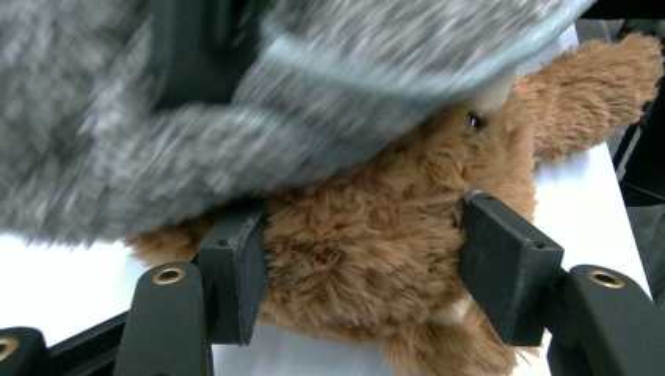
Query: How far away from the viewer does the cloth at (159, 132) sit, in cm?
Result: Approximately 8.4 cm.
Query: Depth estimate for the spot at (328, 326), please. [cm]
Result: The spot at (328, 326) sits about 9.9 cm away.
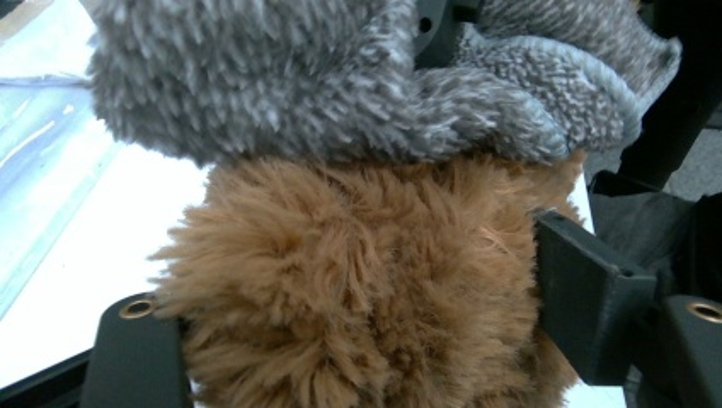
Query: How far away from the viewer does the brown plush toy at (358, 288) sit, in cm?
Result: Approximately 6.2 cm.
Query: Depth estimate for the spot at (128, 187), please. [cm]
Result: The spot at (128, 187) sits about 23.7 cm away.
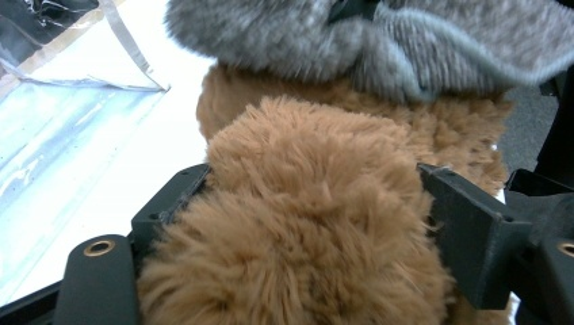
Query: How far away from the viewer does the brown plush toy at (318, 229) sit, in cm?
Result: Approximately 7.0 cm.
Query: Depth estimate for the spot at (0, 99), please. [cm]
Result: The spot at (0, 99) sits about 33.3 cm away.
